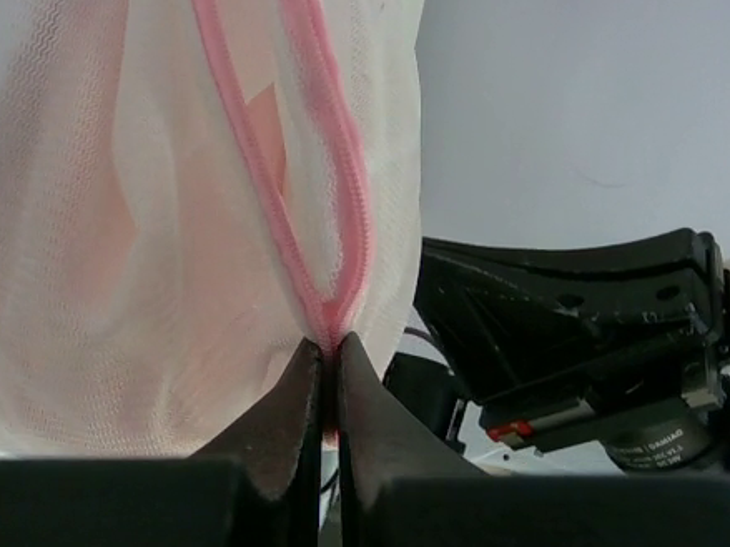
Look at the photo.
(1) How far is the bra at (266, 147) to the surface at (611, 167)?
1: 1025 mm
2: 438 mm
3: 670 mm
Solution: 3
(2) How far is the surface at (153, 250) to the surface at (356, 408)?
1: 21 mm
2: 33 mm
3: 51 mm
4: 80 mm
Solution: 4
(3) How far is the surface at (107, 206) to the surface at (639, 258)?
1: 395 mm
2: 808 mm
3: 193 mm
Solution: 3
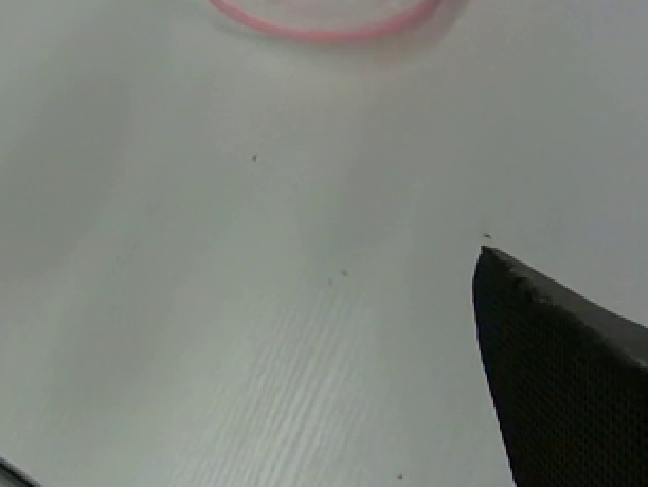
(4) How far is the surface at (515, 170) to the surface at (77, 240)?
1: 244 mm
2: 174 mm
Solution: 1
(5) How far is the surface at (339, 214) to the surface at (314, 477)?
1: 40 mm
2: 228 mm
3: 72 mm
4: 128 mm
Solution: 4
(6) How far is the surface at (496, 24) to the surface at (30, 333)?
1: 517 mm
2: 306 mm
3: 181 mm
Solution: 2
